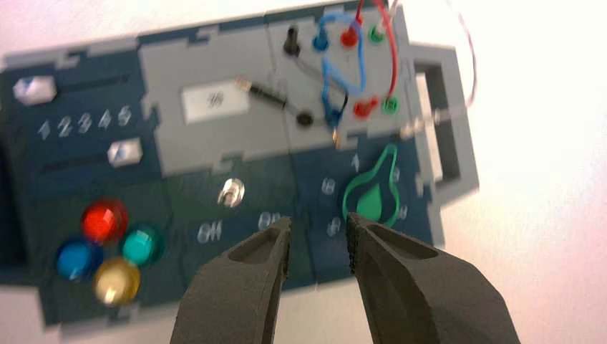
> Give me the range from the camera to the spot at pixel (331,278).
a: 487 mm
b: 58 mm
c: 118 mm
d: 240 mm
d
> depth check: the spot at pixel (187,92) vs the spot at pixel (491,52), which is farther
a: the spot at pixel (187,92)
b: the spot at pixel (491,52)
b
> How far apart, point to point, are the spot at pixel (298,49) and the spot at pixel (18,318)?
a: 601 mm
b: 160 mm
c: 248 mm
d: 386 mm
d
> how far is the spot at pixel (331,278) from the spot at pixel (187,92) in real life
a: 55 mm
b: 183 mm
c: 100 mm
b
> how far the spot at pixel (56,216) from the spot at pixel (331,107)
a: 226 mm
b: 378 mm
a
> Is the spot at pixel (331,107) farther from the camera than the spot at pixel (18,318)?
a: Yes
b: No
b
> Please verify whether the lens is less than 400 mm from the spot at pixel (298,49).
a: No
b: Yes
b
